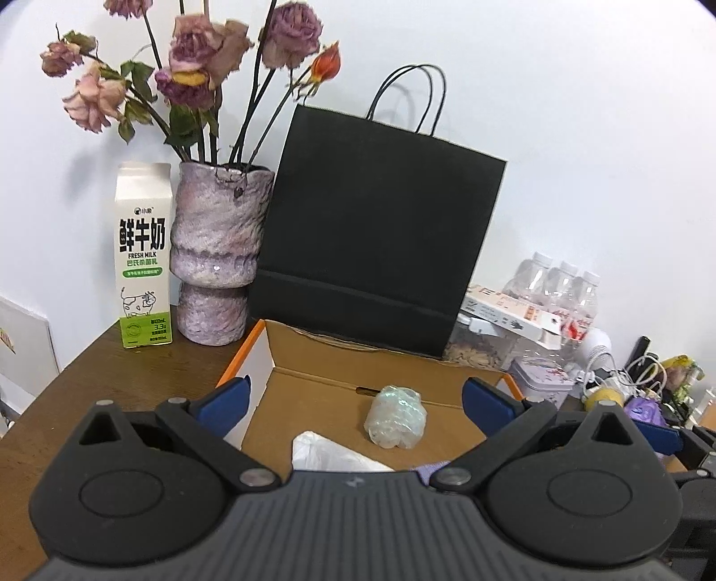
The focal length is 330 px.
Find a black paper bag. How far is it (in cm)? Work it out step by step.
Position in the image: (379, 214)
Endpoints: (269, 207), (475, 262)
Span in pixels = sqrt((475 - 269)^2 + (262 - 207)^2) = 213 px
Physical span ≈ 25.0 cm
Distance from the camera = focal length * physical span / span in pixels = 330 * 25.0 / 213 = 38.7 cm
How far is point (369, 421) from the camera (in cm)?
33.4
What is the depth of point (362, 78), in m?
0.402
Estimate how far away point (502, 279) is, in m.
0.517
